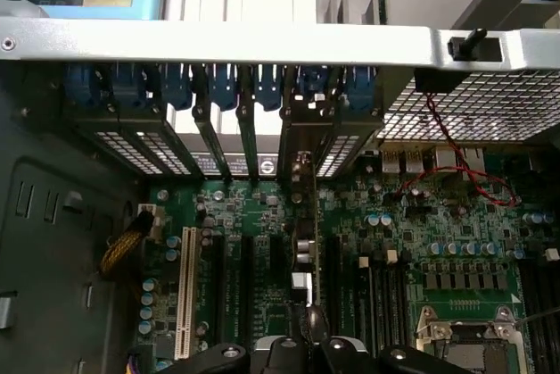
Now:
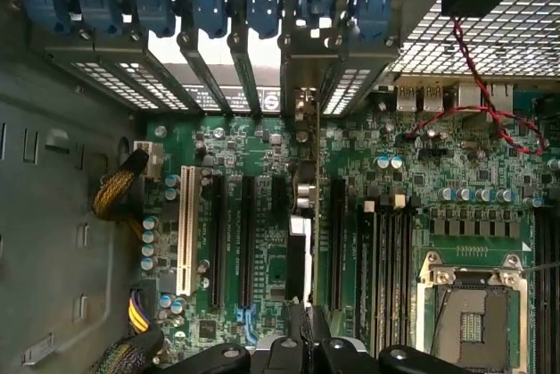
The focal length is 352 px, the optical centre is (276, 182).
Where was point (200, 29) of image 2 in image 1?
[213, 103]
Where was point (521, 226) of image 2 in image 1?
[507, 278]
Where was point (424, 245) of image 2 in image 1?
[418, 299]
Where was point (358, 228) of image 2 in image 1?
[354, 285]
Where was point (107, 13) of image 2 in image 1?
[135, 91]
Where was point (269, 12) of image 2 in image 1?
[274, 89]
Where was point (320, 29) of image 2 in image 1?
[316, 102]
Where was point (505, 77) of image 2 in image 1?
[474, 141]
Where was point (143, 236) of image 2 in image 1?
[142, 299]
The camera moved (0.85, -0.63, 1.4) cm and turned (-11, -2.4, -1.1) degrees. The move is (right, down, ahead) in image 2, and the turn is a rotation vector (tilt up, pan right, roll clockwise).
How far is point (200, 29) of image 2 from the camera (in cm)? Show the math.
Same point in image 1: (213, 103)
Lens distortion: small
With the camera's turn undone = (213, 103) rotated by (11, 2.4, 1.1) degrees = (227, 28)
Shift in x = 227 - 200 = 27 px
Pixels from centre = 227 - 276 = -49 px
Depth = (focal length · move right - pixels from centre · move ahead) / shift = (352 · 0.85 - (-49) · 1.4) / 27 = (299.2 - (-68.6)) / 27 = 367.8 / 27 = 13.6 cm
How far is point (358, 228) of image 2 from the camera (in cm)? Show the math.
Same point in image 1: (354, 285)
Lens distortion: small
With the camera's turn undone = (354, 285) rotated by (11, 2.4, 1.1) degrees = (365, 217)
Shift in y = 217 - 228 = -11 px
Pixels from centre = 217 - 182 = 35 px
Depth = (focal length · move down - pixels from centre · move ahead) / shift = (352 · (-0.63) - 35 · 1.4) / (-11) = (-221.76 - 49) / (-11) = -270.76 / (-11) = 24.6 cm
